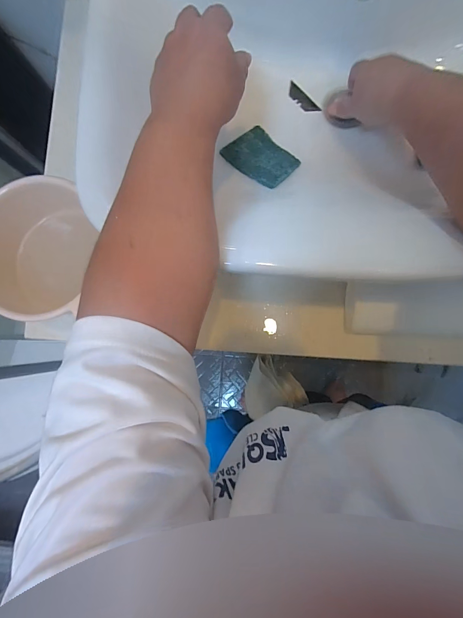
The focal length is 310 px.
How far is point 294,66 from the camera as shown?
416 millimetres

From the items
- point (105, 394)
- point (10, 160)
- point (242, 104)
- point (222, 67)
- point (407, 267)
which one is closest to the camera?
point (105, 394)

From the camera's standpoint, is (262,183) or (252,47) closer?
(262,183)

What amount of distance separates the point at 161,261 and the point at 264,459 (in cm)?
15.7

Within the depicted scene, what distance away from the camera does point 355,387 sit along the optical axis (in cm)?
118.1

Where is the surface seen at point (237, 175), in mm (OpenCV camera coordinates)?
(7, -154, 355)

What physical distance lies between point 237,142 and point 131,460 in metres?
0.357

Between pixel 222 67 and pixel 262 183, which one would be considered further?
pixel 262 183

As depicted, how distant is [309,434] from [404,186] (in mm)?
282

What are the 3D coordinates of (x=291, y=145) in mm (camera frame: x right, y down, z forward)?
(76, -206, 390)

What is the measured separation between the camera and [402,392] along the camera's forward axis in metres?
1.029

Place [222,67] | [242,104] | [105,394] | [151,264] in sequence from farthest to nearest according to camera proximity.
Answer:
[242,104]
[222,67]
[151,264]
[105,394]

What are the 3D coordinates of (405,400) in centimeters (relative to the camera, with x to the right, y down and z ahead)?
(57.1, 29.9, 101.1)

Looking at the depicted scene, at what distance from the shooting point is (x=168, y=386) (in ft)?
0.644

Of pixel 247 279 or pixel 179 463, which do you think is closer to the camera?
pixel 179 463

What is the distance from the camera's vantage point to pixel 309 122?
0.402m

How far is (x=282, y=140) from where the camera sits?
0.391m

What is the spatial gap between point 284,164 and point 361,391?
3.388 feet

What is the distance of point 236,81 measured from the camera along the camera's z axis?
24.8cm

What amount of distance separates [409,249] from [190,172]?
0.845ft

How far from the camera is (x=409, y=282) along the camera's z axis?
1.121 feet

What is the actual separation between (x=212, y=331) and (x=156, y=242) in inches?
8.88

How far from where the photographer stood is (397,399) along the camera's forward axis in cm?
104.8
